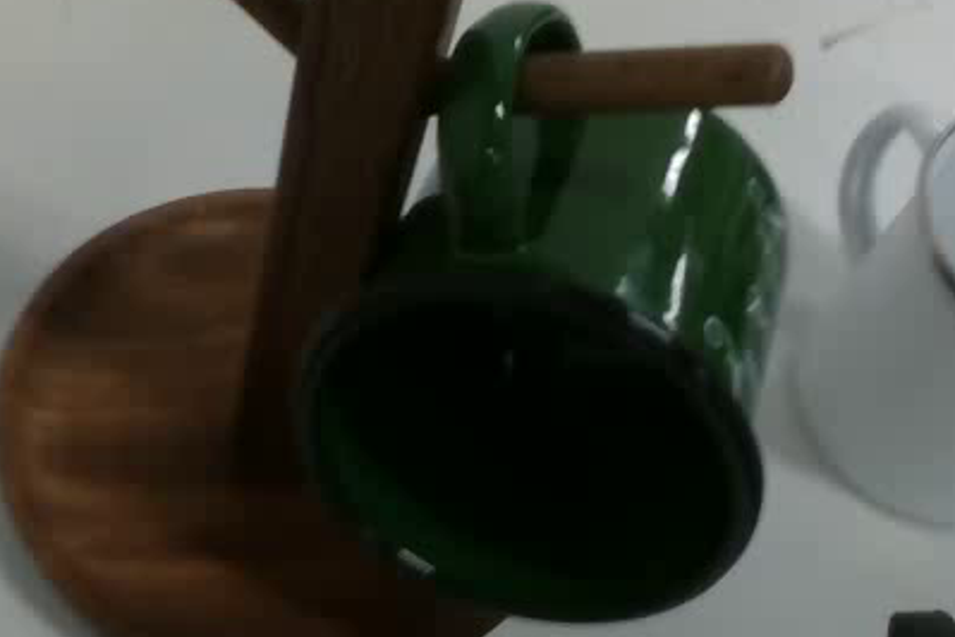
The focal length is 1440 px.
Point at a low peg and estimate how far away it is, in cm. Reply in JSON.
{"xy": [647, 80], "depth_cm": 23.8}
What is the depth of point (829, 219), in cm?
44.6
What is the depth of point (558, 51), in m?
0.27
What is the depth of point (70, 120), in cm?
41.4
